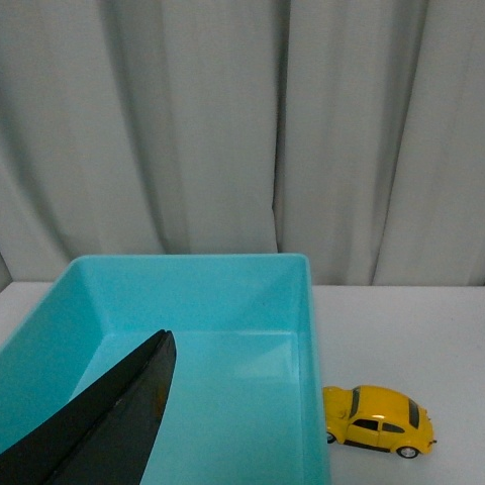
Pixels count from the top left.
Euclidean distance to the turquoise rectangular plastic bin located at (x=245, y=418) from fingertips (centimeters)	30
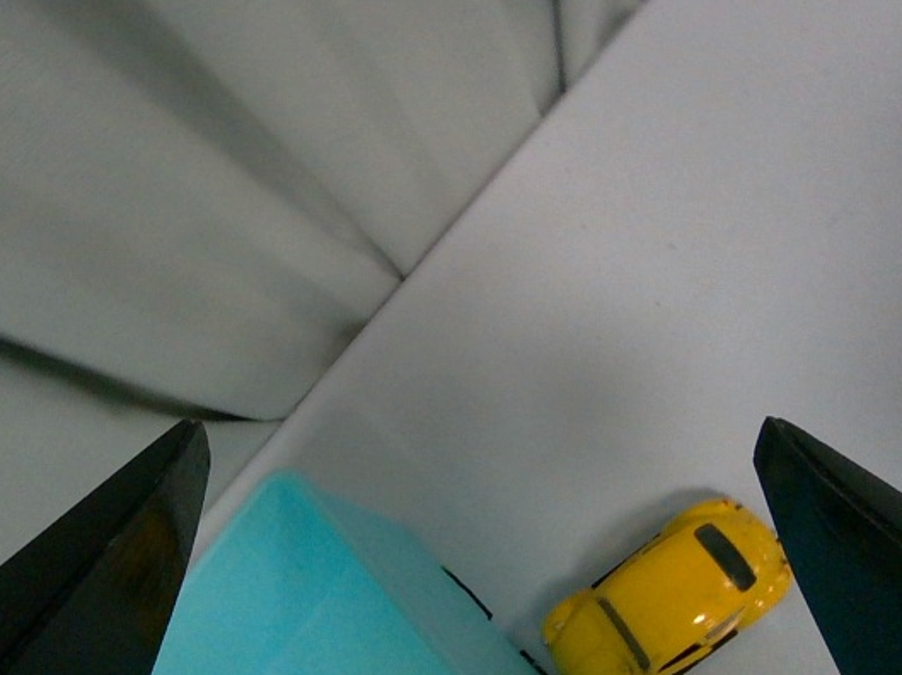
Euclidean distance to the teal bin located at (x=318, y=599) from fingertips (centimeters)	29
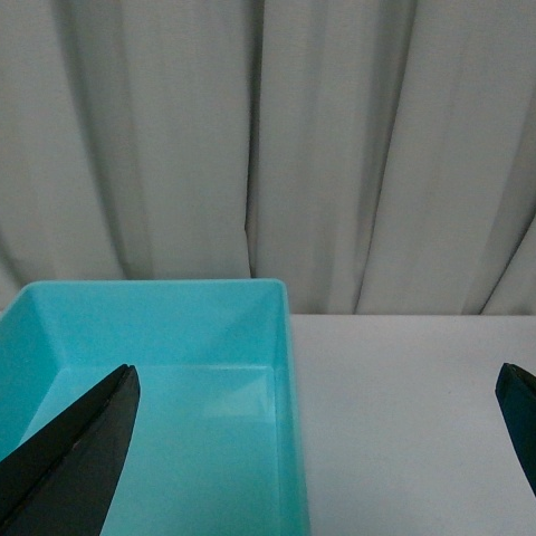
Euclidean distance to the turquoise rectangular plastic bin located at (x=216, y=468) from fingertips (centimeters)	29
